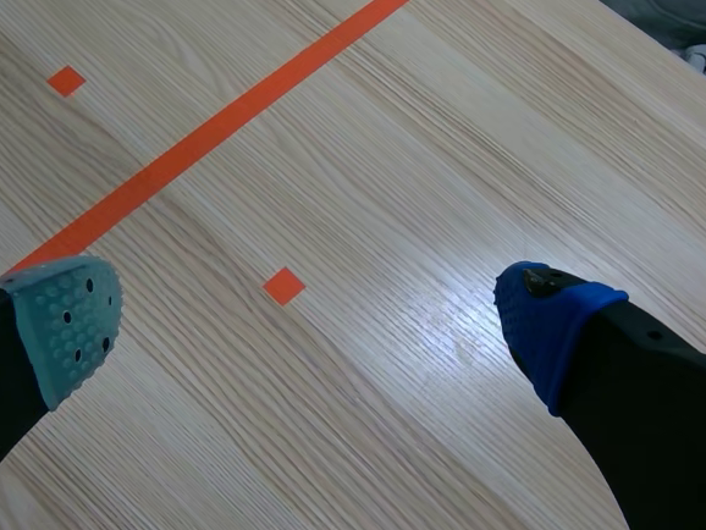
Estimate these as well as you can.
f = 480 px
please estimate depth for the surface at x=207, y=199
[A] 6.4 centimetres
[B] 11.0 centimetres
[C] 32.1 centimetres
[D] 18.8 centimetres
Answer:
C
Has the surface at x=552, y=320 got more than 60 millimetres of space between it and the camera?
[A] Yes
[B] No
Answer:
A
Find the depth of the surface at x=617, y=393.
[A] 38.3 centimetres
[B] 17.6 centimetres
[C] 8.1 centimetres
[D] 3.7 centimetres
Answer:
C
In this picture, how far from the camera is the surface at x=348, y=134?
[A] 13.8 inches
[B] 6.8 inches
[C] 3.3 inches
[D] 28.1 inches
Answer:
A
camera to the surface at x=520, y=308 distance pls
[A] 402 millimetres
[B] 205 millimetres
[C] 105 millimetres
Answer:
C
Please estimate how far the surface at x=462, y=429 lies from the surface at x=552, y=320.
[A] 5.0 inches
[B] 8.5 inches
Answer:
B
